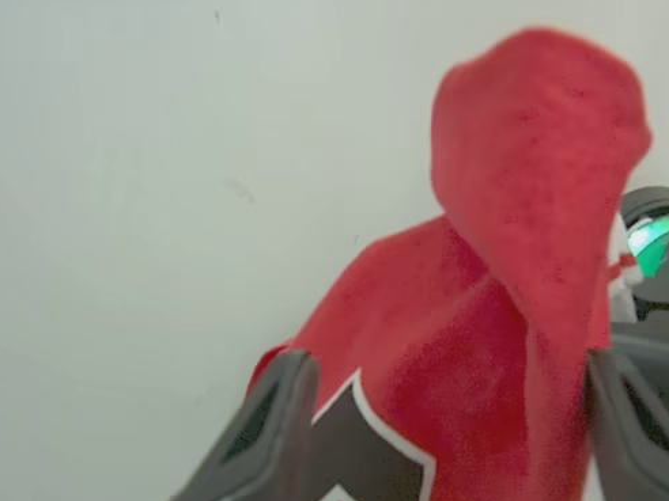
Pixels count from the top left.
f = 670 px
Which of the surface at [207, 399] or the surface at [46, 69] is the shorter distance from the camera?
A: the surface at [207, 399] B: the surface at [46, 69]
B
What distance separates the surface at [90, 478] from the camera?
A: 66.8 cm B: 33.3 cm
A
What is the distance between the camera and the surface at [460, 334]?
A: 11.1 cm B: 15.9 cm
A
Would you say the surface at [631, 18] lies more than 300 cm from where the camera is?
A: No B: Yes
A
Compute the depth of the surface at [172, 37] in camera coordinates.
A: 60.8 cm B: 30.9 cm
A
